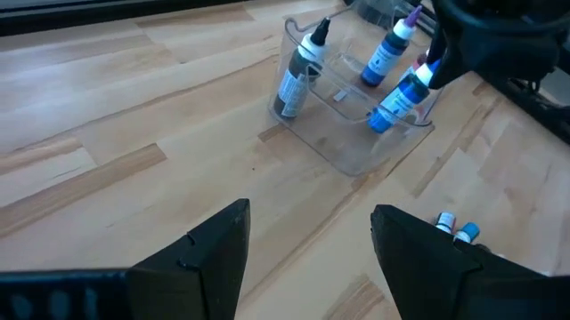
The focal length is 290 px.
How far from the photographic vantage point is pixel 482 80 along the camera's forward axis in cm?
60.5

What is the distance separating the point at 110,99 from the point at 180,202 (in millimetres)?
136

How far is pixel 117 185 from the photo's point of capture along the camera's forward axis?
0.248 metres

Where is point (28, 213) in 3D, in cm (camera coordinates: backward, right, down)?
(-21.6, -19.5, 3.8)

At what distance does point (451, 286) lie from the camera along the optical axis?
64 mm

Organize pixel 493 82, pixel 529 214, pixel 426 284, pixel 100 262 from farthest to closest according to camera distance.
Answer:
1. pixel 493 82
2. pixel 529 214
3. pixel 100 262
4. pixel 426 284

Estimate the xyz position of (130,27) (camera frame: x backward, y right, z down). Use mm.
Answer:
(-355, -195, -171)

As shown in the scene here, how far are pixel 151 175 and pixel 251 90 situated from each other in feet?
0.539

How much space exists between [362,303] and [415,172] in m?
0.193

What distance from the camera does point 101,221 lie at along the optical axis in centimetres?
22.8

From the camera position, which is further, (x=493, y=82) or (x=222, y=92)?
(x=493, y=82)

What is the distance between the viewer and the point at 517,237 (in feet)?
1.240

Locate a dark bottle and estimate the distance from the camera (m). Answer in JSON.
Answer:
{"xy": [296, 71], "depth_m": 0.299}

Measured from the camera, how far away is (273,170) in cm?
30.9

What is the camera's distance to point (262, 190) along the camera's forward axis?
0.291 m

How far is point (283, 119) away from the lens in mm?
352

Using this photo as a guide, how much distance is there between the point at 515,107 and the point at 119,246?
72.7 centimetres

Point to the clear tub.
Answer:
(352,147)

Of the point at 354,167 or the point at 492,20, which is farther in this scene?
the point at 354,167
